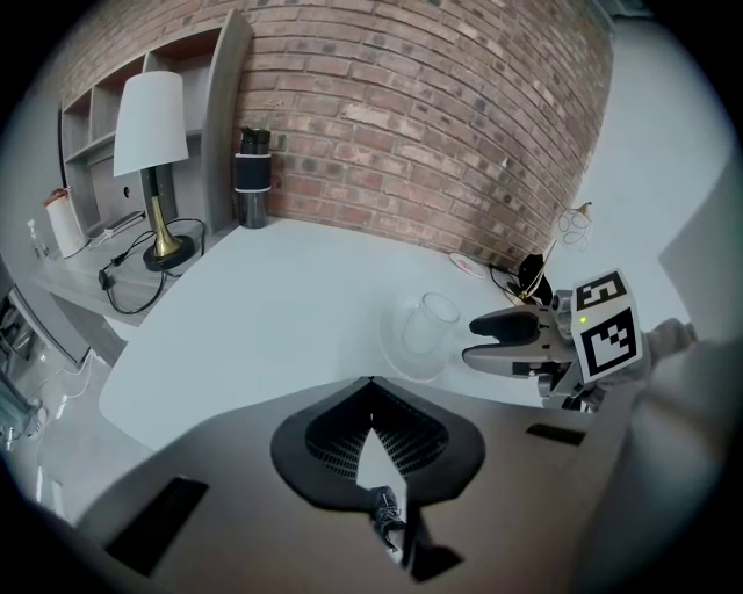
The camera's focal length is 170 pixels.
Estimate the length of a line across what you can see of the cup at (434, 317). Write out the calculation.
Real size: about 9.3 cm
Opposite edges: (410, 351), (448, 298)
Size in pixels = sqrt((448 - 410)^2 + (351 - 298)^2) = 65 px
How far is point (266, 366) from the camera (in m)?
0.18
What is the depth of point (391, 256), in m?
0.48
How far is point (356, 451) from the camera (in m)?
0.08
